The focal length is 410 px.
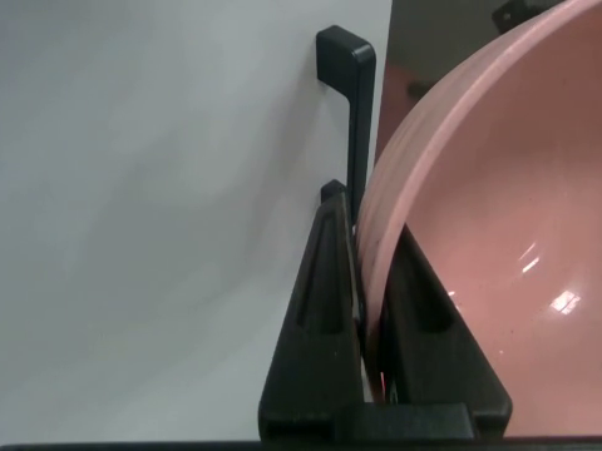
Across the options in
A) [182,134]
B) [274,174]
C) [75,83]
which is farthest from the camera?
[274,174]

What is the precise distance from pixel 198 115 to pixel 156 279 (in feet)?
0.226

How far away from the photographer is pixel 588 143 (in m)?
0.133

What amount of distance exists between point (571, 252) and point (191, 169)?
0.143 m

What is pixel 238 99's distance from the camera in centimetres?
13.7

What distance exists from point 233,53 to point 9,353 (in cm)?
12.0

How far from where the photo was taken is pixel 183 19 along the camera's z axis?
10.9 cm

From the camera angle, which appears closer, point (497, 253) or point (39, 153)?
point (39, 153)

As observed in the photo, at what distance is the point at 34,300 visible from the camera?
0.132 meters

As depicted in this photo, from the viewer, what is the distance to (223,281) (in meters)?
0.197

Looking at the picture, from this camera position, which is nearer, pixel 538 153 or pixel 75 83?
pixel 75 83

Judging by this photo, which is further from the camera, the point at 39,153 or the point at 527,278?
the point at 527,278

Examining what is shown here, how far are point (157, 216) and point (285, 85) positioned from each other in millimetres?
63

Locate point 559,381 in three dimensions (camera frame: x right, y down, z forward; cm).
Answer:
(9.7, 5.8, 14.7)

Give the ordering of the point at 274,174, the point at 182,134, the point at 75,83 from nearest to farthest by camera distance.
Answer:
the point at 75,83 < the point at 182,134 < the point at 274,174

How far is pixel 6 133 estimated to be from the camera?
0.324 ft

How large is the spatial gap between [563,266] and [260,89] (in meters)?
0.130

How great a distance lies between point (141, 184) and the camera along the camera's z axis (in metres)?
0.132

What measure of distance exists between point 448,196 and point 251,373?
20.8 centimetres

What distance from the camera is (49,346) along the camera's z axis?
0.148m

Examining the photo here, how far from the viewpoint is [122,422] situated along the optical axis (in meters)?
0.213

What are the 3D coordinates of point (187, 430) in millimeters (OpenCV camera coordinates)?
(-74, 134, 273)

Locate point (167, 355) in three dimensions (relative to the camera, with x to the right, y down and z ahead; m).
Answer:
(-0.064, 0.063, 0.203)
